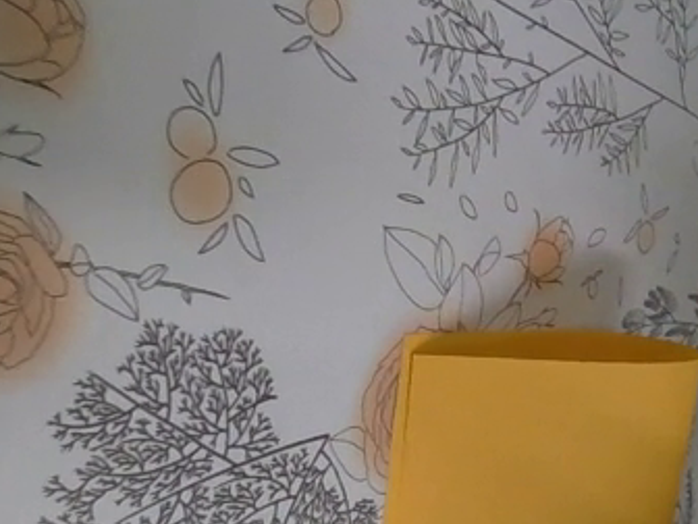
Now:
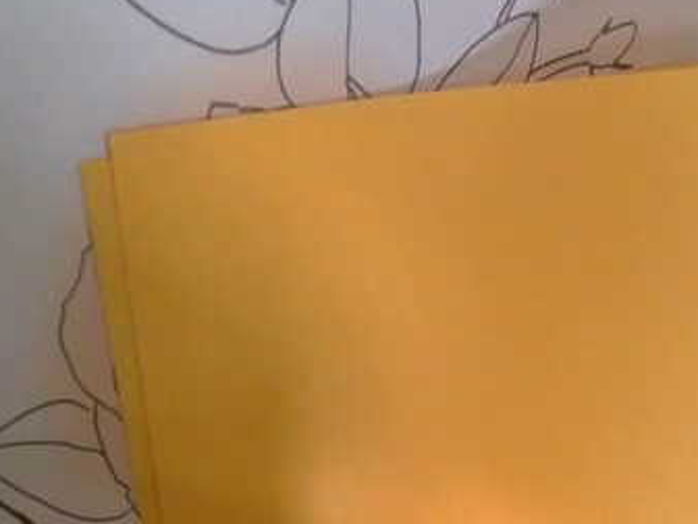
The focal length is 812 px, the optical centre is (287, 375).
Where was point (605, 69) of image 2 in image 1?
[543, 326]
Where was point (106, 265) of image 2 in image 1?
[380, 379]
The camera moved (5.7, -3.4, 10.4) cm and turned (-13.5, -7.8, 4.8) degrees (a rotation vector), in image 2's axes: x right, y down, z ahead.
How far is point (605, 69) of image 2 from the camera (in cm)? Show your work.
Same point in image 1: (543, 326)
Lens distortion: small
With the camera's turn undone = (543, 326) rotated by (13.5, 7.8, -4.8) degrees = (673, 90)
Shift in x = 673 - 605 = 68 px
Pixels from centre = 673 - 287 = 386 px
Depth = (focal length * move right - pixels from centre * move ahead) / shift = (812 * 5.7 - 386 * 10.4) / 68 = (4628.4 - 4014.4) / 68 = 614 / 68 = 9.0 cm
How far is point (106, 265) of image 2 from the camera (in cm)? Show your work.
Same point in image 1: (380, 379)
Lens distortion: small
With the camera's turn undone = (380, 379) rotated by (13.5, 7.8, -4.8) degrees = (491, 169)
Shift in x = 491 - 106 = 385 px
Pixels from centre = 491 - 287 = 204 px
Depth = (focal length * move right - pixels from centre * move ahead) / shift = (812 * 5.7 - 204 * 10.4) / 385 = (4628.4 - 2121.6) / 385 = 2506.8 / 385 = 6.5 cm
